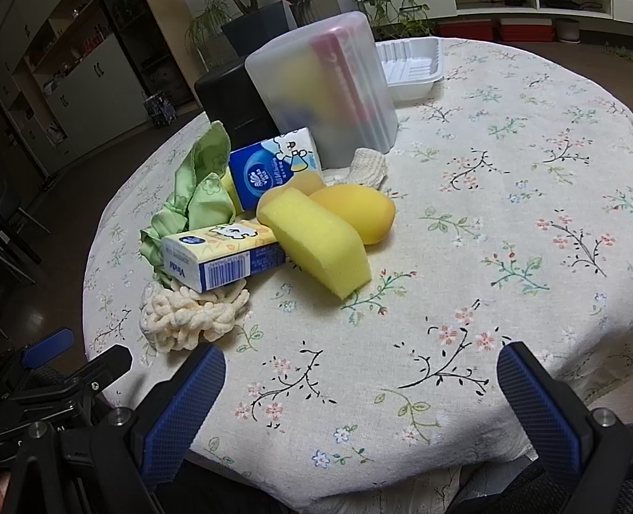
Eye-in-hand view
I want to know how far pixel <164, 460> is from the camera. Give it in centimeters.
6.8 centimeters.
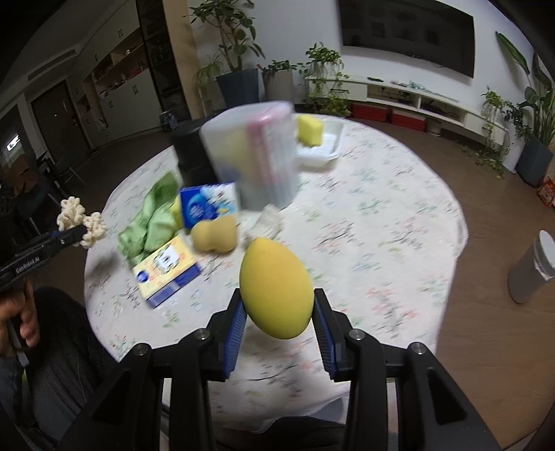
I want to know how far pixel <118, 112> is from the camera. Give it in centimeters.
219.9 centimeters.
